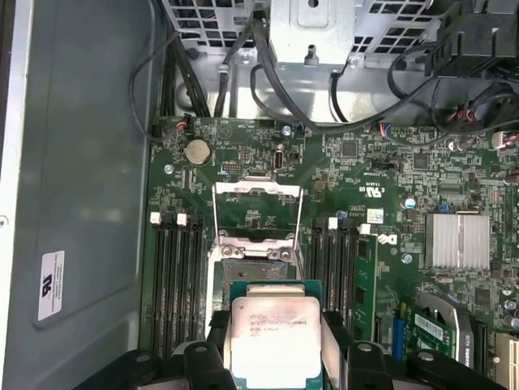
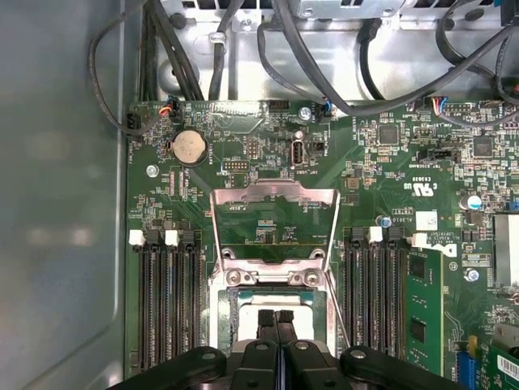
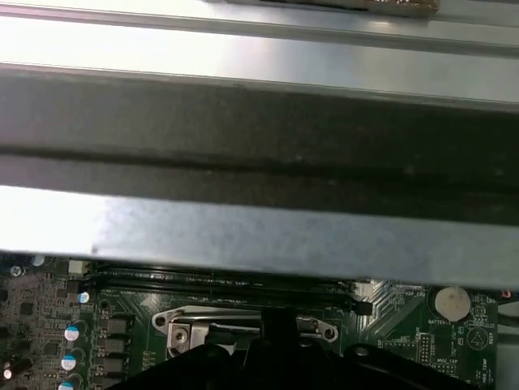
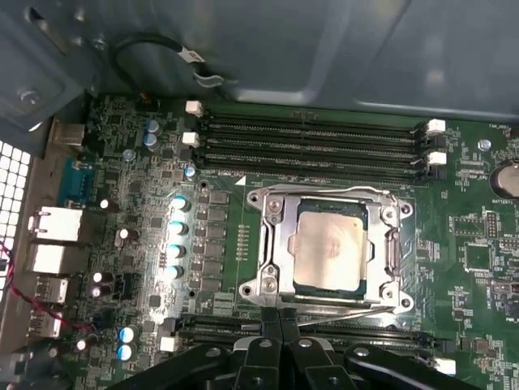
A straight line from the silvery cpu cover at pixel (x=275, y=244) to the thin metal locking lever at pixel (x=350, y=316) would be 60 mm long.
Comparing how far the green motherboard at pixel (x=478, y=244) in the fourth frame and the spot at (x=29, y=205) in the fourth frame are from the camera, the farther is the green motherboard at pixel (x=478, y=244) in the fourth frame.
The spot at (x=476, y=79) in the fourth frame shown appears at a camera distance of 171 mm.
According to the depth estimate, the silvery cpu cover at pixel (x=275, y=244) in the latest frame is 189 mm from the camera.
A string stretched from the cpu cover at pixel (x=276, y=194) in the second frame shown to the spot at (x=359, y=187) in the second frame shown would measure 51 mm.
